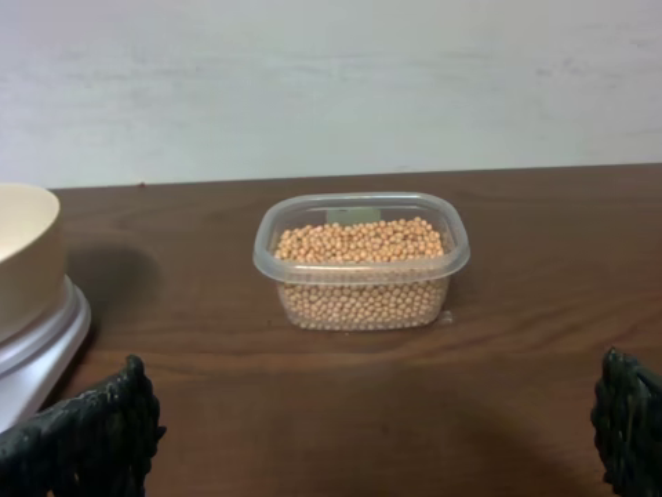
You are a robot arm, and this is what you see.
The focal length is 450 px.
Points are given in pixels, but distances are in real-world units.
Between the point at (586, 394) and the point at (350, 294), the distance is 0.170 m.
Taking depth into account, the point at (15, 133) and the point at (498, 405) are 0.625 m apart.
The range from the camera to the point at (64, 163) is 0.599 m.
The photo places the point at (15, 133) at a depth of 0.578 m.
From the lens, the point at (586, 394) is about 0.280 m away.
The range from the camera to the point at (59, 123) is 0.572 m.
